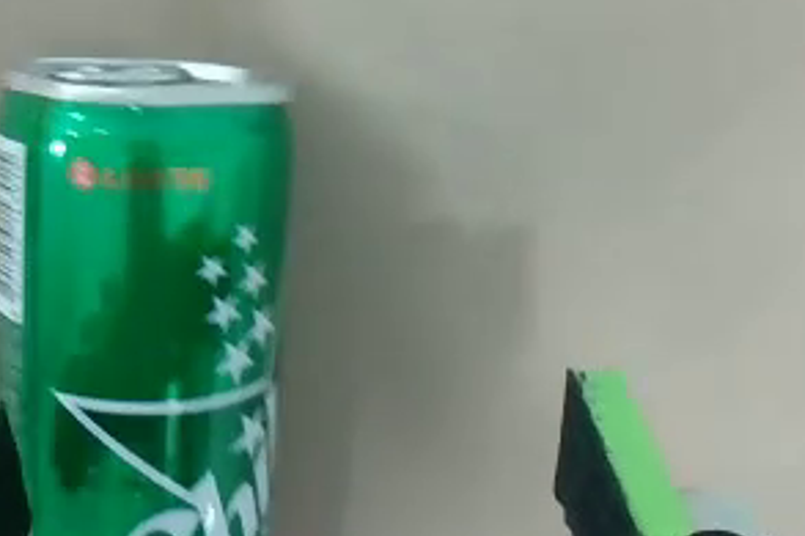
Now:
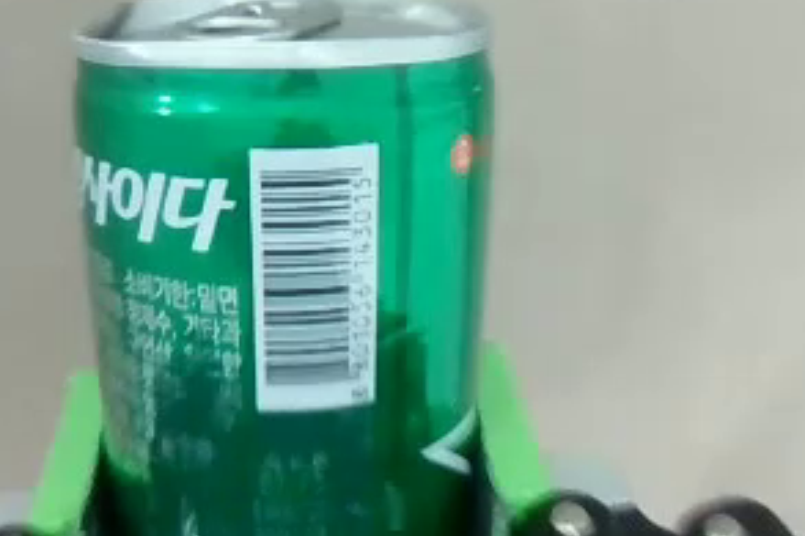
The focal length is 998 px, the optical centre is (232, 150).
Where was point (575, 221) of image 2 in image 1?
[575, 253]
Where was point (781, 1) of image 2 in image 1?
out of view
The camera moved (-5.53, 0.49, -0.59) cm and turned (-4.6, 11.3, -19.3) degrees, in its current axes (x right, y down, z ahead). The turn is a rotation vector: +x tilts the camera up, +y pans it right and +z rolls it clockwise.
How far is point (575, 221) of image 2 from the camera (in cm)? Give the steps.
Match in image 1: (575, 253)
Lens distortion: too large to triangulate
Depth by eye ≈ 22.1 cm
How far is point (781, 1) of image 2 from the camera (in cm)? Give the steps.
Match in image 1: out of view, so can't triangulate
Depth by eye ≈ 21.2 cm
